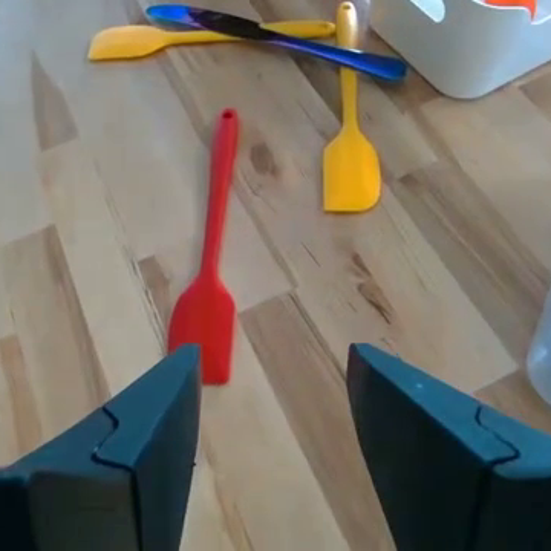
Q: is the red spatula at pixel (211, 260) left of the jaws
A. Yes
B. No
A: A
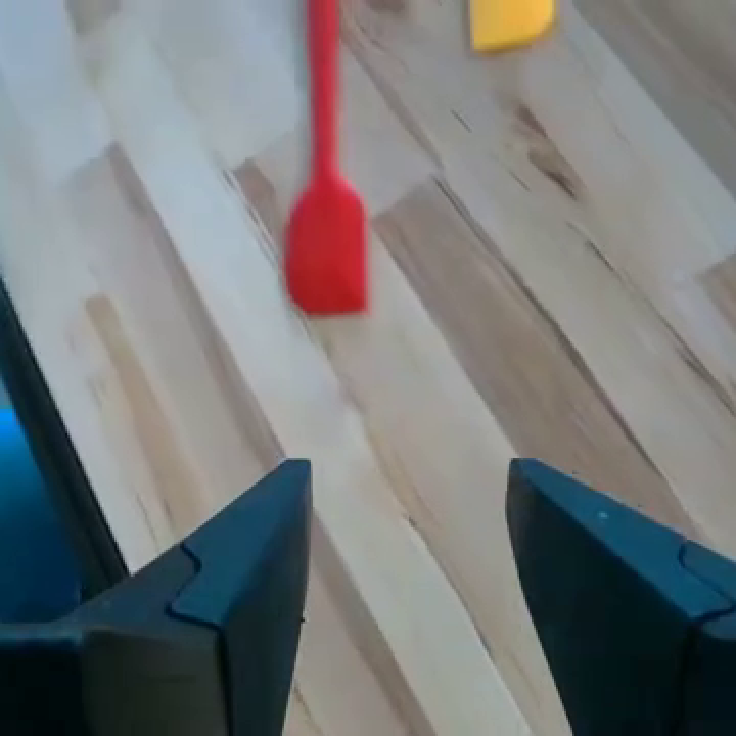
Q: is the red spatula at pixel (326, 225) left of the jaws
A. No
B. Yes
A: B
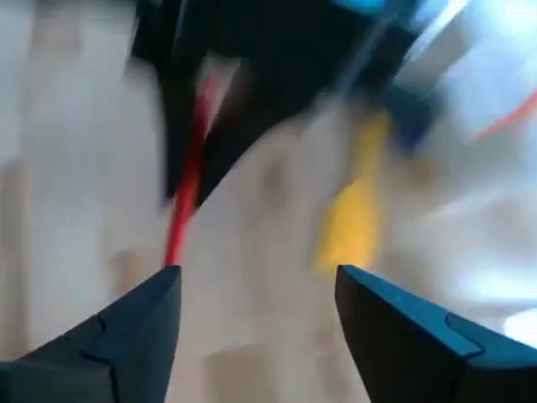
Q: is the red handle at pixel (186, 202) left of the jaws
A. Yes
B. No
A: A
